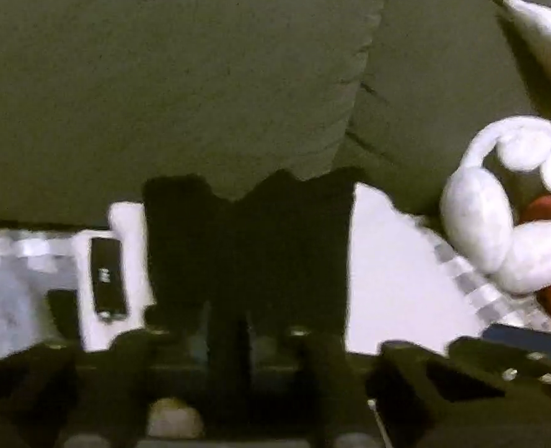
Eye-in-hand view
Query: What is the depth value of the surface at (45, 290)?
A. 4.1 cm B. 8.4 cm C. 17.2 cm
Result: C
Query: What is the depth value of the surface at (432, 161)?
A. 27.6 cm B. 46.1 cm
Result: B
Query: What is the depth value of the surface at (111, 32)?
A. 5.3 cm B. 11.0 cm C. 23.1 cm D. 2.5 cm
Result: C
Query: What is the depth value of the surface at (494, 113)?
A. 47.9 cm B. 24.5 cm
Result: A
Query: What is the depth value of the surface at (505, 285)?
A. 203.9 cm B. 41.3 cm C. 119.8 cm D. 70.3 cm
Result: B
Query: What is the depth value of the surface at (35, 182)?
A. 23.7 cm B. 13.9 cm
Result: A
